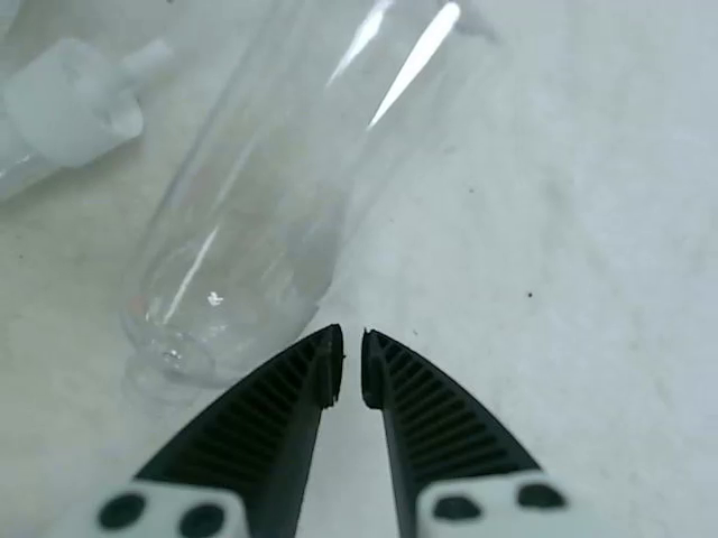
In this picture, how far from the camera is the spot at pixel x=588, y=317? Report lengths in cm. 14.2 cm
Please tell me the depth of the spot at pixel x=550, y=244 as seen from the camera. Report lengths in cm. 13.5 cm
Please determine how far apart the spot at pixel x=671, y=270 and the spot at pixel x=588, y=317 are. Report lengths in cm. 2.4 cm
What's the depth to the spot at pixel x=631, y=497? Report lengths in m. 0.166 m
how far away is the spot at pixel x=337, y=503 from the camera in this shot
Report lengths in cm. 17.2 cm
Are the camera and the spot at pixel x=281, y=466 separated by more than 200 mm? no
